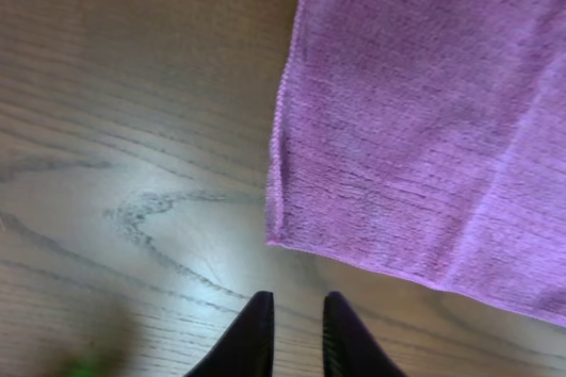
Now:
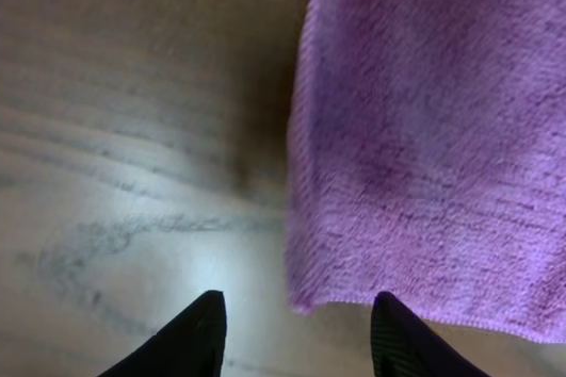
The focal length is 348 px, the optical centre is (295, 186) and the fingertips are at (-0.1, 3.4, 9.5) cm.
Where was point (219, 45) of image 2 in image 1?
[232, 93]
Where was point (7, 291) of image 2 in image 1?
[96, 232]
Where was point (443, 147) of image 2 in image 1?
[365, 155]
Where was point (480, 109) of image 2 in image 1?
[386, 133]
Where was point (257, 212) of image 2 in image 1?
[250, 190]
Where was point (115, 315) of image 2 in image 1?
[158, 252]
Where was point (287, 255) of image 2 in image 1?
[266, 213]
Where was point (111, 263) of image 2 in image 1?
[159, 218]
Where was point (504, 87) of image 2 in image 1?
[401, 122]
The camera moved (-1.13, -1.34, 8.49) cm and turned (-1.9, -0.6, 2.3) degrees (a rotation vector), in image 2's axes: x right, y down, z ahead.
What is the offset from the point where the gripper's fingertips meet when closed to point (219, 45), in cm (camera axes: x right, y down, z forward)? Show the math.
Same point in image 1: (232, 93)
Lens distortion: small
Without the rotation = (232, 93) rotated by (1.9, 0.6, -2.3) degrees = (231, 83)
Parallax in y = 83 - 45 = 38 px
Pixels from centre = 83 - 186 = -103 px
Depth = (focal length * move down - pixels from centre * move ahead) / parallax = (348 * (-1.34) - (-103) * 8.49) / 38 = (-466.32 - (-874.47)) / 38 = 408.15 / 38 = 10.7 cm
Right of the camera = (x - centre x) * depth / focal length = (219 - 295) * 10.7 / 348 = -2.3 cm
Down from the camera = (y - centre y) * depth / focal length = (45 - 186) * 10.7 / 348 = -4.3 cm
Offset = (right, down, depth) - fingertips = (-2.3, -4.3, 10.7) - (-0.1, 3.4, 9.5) = (-2.2, -7.7, 1.2) cm
Between the fingers? no
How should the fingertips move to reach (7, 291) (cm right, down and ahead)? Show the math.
Same point in image 1: (96, 232)
Lens distortion: small
Without the rotation = (96, 232) rotated by (1.9, 0.6, -2.3) degrees = (103, 228)
Parallax in x = 103 - 7 = 96 px
Pixels from centre = 103 - 295 = -192 px
Depth = (focal length * move right - pixels from centre * move ahead) / parallax = (348 * (-1.13) - (-192) * 8.49) / 96 = (-393.24 - (-1630.08)) / 96 = 1236.84 / 96 = 12.9 cm
Right of the camera = (x - centre x) * depth / focal length = (7 - 295) * 12.9 / 348 = -10.7 cm
Down from the camera = (y - centre y) * depth / focal length = (291 - 186) * 12.9 / 348 = 3.9 cm
Offset = (right, down, depth) - fingertips = (-10.7, 3.9, 12.9) - (-0.1, 3.4, 9.5) = (-10.6, 0.5, 3.4) cm
Between the fingers? no
